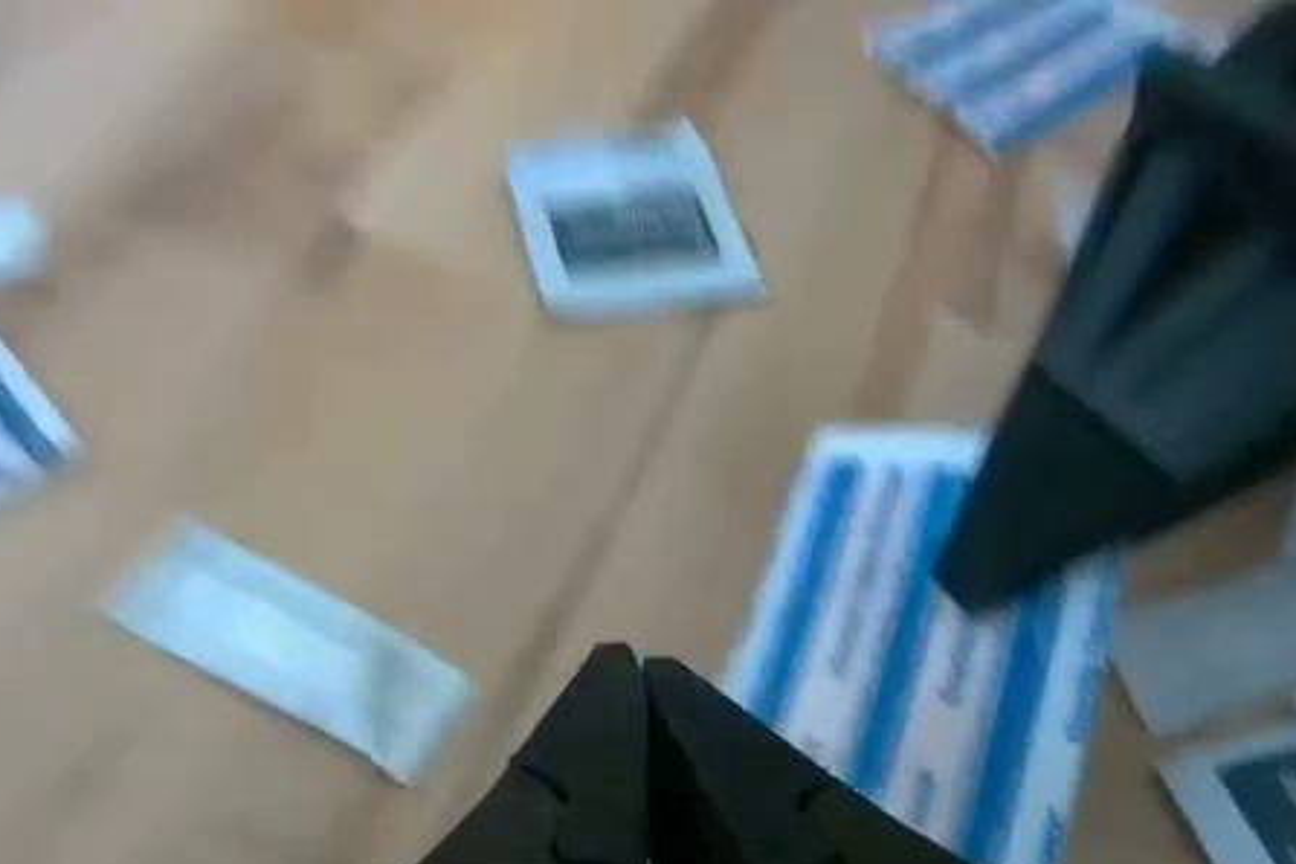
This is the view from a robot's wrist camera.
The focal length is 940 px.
the plain white packet at [282, 645] tip-to-tip length: 6.3 cm.
width of the plain white packet at [282, 645] in scene: 2.2 cm.
